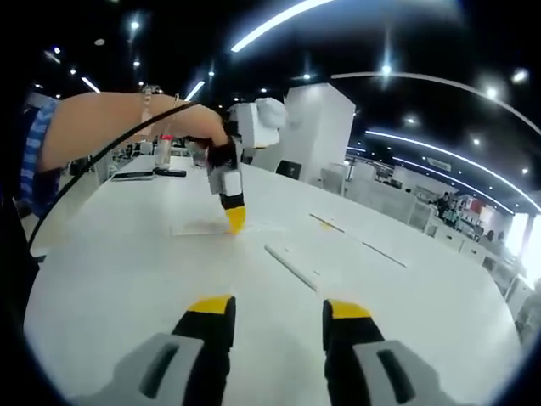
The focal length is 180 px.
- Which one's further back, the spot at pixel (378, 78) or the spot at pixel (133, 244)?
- The spot at pixel (378, 78)
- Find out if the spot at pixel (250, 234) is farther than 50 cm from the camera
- Nope
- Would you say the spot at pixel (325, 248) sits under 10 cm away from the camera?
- Nope
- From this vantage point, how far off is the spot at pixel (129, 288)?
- 10.5 cm
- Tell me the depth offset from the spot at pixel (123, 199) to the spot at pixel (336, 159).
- 261.5 cm
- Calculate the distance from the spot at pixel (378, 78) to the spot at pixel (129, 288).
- 349.1 cm
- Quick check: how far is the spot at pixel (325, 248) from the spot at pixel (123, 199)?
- 38.6 cm
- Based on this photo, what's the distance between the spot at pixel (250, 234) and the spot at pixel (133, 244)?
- 16.2 cm
